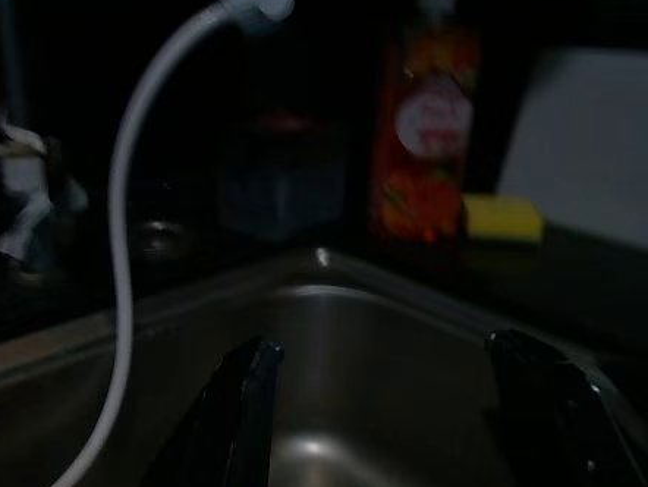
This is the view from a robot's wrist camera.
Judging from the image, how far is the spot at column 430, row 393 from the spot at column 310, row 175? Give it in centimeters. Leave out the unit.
23.2
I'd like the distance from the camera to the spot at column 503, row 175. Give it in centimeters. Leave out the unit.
70.2
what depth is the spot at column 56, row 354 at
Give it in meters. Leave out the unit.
0.410
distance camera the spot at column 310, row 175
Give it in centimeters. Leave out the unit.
57.9
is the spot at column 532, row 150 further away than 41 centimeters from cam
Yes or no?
Yes.
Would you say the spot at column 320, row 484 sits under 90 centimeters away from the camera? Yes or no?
Yes.
